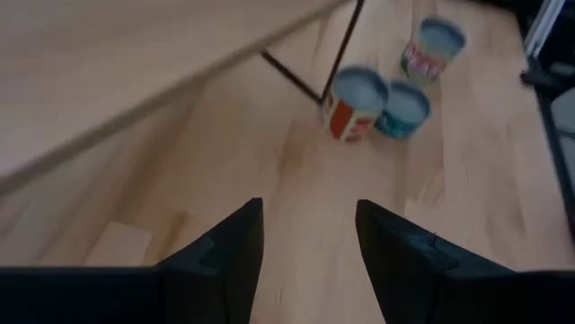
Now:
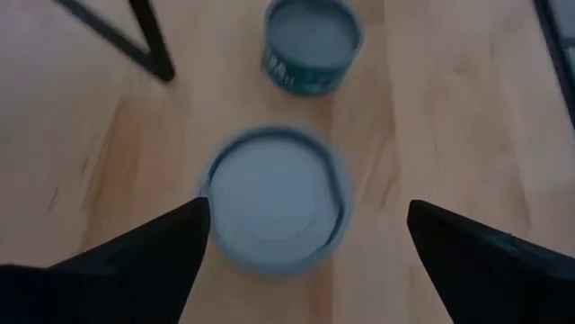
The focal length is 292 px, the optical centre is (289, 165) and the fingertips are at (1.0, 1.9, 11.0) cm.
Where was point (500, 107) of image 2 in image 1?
[511, 163]
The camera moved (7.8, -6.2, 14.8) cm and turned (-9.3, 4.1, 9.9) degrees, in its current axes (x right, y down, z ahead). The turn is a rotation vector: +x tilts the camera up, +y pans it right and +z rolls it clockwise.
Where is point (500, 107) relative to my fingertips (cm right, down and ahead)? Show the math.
In image 1: (511, 163)
Lens distortion: small
Corrected for the turn = (511, 163) rotated by (9.3, -4.1, -9.9) degrees = (477, 81)
Disparity in y = 81 - 107 = -26 px
Pixels from centre = 81 - 165 = -84 px
Depth = (focal length * move down - pixels from centre * move ahead) / disparity = (292 * (-6.2) - (-84) * 14.8) / (-26) = (-1810.4 - (-1243.2)) / (-26) = -567.2 / (-26) = 21.8 cm
Right of the camera ~ 16.0 cm
Down from the camera ~ -4.4 cm
From the fingertips = (right, down, depth) - fingertips = (16.0, -4.4, 21.8) - (1.0, 1.9, 11.0) = (15.0, -6.3, 10.8) cm
Would closing now pinch that exact spot? no
